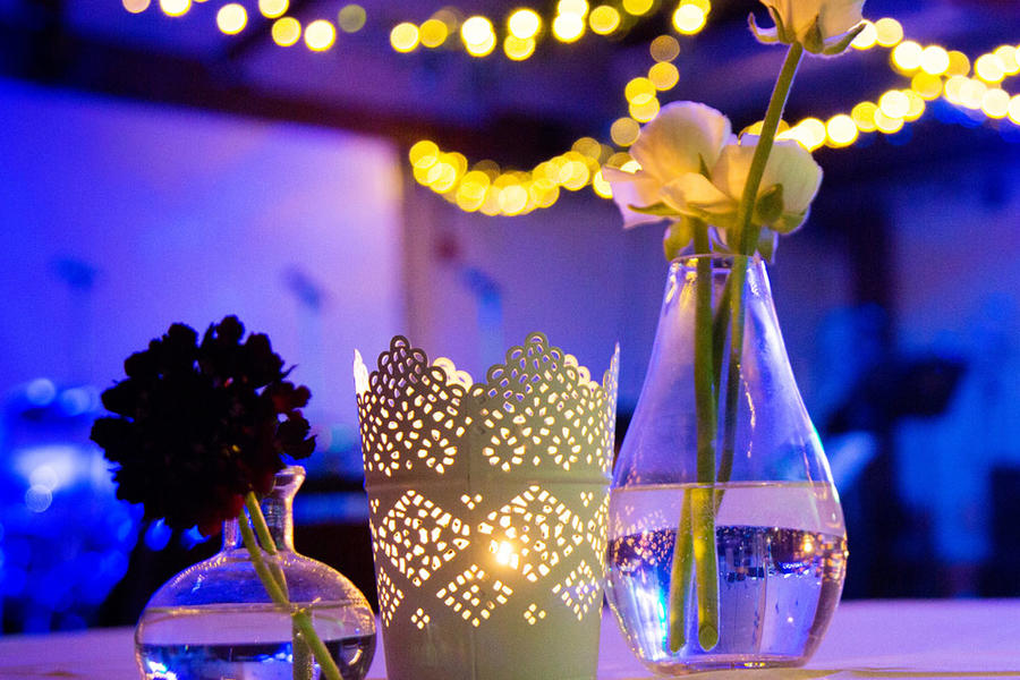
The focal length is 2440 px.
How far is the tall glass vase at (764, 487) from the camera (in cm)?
95.4
